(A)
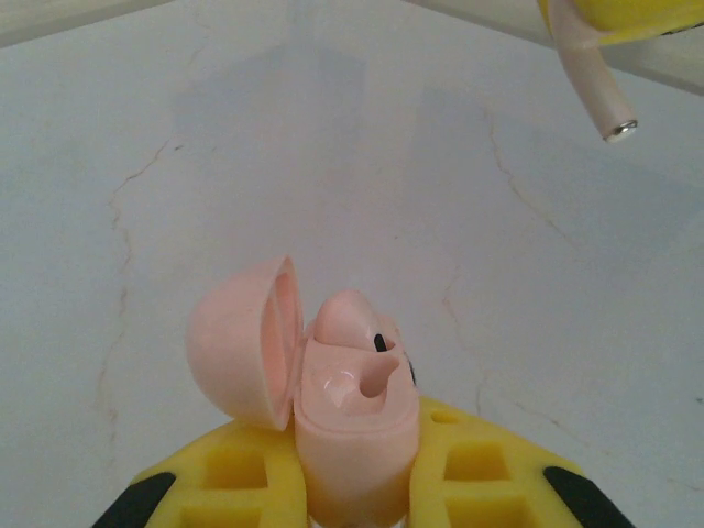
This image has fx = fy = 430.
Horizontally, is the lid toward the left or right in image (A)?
left

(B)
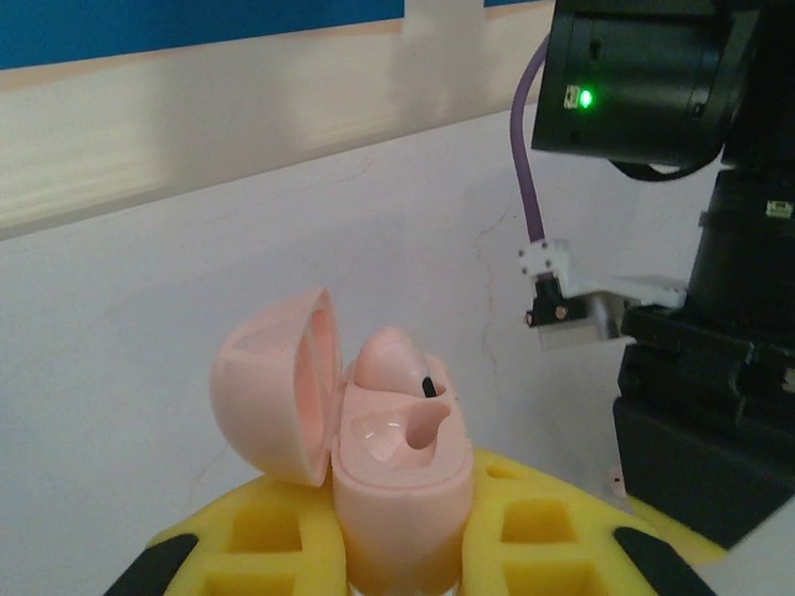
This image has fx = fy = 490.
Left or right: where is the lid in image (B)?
left

